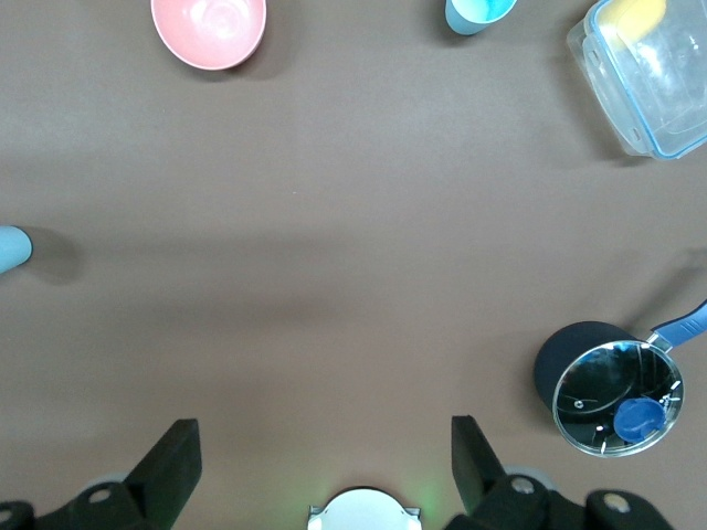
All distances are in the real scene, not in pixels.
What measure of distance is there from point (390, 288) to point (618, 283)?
32.8 centimetres

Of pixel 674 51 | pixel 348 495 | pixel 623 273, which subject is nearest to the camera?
pixel 674 51

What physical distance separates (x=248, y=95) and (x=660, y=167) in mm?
561

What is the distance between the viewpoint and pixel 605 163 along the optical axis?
0.573m

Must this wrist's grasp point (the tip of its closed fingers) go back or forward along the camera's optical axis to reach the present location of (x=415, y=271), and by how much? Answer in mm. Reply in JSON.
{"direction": "forward", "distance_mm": 452}

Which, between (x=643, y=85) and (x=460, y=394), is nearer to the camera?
(x=643, y=85)

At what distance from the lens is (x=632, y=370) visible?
1.910 ft

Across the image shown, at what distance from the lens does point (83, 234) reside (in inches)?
24.25

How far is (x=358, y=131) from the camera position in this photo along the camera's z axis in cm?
57.2

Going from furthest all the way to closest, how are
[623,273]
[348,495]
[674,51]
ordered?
[348,495]
[623,273]
[674,51]

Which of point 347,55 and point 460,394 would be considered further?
point 460,394

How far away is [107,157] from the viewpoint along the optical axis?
23.17 inches

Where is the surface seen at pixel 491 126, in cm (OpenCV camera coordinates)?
(17.9, -18.6, 56.6)

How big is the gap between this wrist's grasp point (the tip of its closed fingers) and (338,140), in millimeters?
471

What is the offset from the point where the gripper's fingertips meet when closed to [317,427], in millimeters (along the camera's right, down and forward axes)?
(-51, 198, 518)

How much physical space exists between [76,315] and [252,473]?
1.230 feet

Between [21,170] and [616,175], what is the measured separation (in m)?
0.825

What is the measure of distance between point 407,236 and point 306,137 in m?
0.193

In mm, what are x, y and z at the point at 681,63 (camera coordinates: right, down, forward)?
(381, -238, 497)

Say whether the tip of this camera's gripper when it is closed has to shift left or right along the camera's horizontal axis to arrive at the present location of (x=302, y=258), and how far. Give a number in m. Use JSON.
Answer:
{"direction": "left", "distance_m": 0.067}

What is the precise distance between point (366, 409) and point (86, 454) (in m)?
0.475

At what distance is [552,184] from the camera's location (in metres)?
0.581

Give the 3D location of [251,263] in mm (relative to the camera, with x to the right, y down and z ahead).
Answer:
(-152, -5, 619)

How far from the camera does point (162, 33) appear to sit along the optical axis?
507mm

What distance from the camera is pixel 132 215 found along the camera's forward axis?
60.8 cm

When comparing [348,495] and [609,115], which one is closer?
[609,115]

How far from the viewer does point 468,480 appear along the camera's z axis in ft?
0.414
